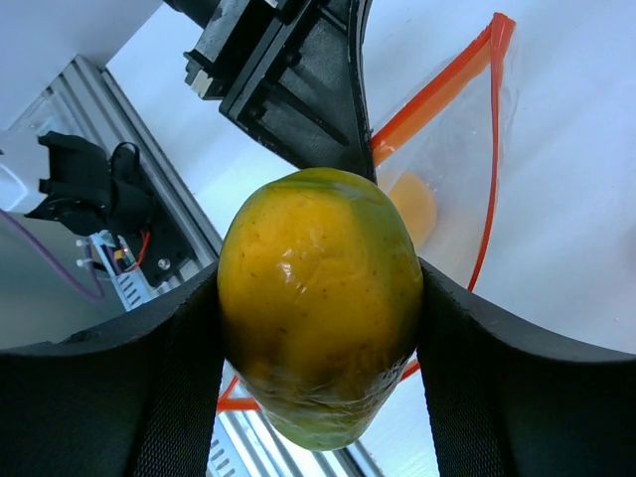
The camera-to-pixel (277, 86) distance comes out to 7.4 inches.
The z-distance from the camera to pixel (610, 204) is 14.1 inches.
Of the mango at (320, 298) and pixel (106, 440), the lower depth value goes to pixel (106, 440).
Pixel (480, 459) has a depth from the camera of 3.2 inches.
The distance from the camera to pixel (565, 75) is 15.6 inches.
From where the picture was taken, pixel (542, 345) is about 2.6 inches away.
